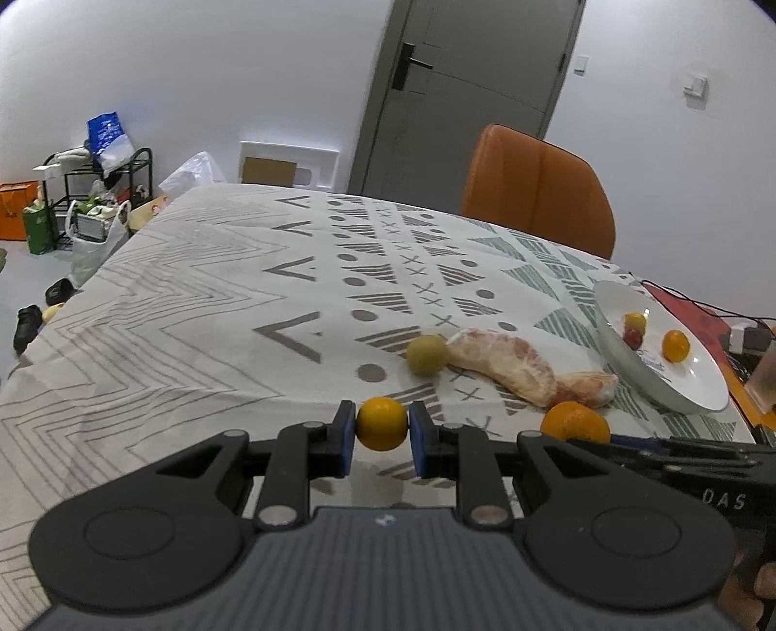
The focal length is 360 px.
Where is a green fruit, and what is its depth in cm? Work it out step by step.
Location: (427, 351)
Endpoints: (407, 362), (447, 348)
Span in pixels = √((447 - 407)² + (362 - 348)²) = 42 px
Real span ≈ 2.7 cm
Depth = focal length · real span / span in pixels = 360 · 2.7 / 42 = 23.1 cm
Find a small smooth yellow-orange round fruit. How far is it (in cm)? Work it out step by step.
Location: (381, 421)
Endpoints: (381, 397), (381, 451)
Span in pixels = 451 - 397 = 54 px
Real span ≈ 2.1 cm
Depth = focal length · real span / span in pixels = 360 · 2.1 / 54 = 14.0 cm
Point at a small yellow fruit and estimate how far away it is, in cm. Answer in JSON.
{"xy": [674, 342], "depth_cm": 31.6}
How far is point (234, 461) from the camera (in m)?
0.080
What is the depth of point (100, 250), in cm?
111.8
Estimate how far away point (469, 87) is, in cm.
135.3
